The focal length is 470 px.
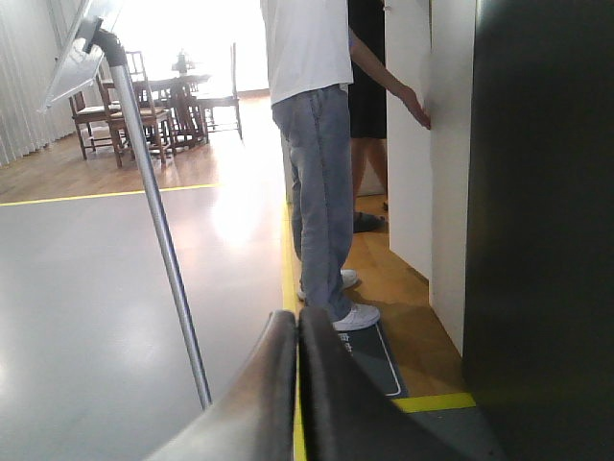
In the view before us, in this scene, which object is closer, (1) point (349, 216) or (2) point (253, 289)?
(1) point (349, 216)

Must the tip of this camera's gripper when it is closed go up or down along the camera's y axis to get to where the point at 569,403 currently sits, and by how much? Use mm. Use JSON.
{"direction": "down", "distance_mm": 310}

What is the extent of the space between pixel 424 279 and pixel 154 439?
1.18 metres

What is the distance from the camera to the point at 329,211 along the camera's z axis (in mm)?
1531

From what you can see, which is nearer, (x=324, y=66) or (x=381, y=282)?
(x=324, y=66)

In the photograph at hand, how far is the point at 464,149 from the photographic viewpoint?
4.394ft

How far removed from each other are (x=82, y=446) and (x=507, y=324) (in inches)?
46.81

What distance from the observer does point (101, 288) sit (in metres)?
2.21

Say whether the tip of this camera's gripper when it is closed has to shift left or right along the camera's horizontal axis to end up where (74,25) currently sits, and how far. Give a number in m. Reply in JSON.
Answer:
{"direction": "left", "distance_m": 0.289}

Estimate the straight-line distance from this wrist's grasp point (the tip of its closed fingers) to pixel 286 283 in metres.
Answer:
1.98

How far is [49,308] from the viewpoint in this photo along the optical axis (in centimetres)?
208.2

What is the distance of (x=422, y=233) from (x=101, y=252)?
175.6 centimetres

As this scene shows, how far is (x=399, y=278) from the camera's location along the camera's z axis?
200.6cm

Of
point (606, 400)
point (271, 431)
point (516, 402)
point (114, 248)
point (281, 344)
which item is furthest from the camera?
point (114, 248)

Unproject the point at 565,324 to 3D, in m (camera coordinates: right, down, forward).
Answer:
(0.468, 0.198, 0.825)

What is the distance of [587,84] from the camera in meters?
0.71

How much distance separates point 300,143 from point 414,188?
1.837 ft

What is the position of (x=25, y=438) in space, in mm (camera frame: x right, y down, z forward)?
(-793, 670, 1390)

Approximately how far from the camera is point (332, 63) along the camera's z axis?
4.531 feet

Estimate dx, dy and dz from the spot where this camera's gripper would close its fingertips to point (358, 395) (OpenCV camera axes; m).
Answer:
(0.010, -0.001, -0.046)

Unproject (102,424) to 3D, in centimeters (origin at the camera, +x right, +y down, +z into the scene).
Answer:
(-57.6, 63.6, 141.5)

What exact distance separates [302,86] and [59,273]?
1730 mm

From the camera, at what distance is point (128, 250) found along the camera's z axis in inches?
102.15

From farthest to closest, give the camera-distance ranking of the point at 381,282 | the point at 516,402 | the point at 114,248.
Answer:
the point at 114,248 → the point at 381,282 → the point at 516,402

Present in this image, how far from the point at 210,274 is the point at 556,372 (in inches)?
64.00

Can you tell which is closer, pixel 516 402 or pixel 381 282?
pixel 516 402

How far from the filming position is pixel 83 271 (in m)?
2.40
